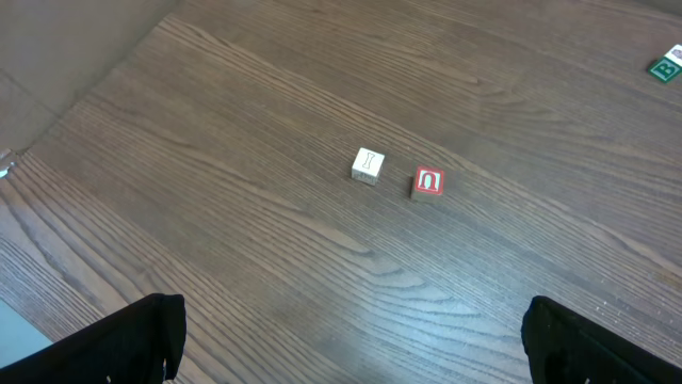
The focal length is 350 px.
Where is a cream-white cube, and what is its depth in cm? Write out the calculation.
Location: (366, 171)
Endpoints: (362, 181), (373, 151)
Size in the image = sqrt((373 - 362)^2 + (181 - 151)^2) = 32 px
Real size ≈ 3.8 cm
Depth = focal length * real size / size in the image = 350 * 3.8 / 32 = 41.6 cm
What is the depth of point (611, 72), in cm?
47.2
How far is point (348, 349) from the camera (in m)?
0.36
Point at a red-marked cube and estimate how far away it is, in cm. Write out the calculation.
Location: (429, 177)
Endpoints: (425, 202), (431, 167)
Size in the image = sqrt((431 - 425)^2 + (202 - 167)^2) = 36 px
Real size ≈ 4.1 cm
Depth = focal length * real size / size in the image = 350 * 4.1 / 36 = 39.9 cm
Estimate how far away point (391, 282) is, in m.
0.38
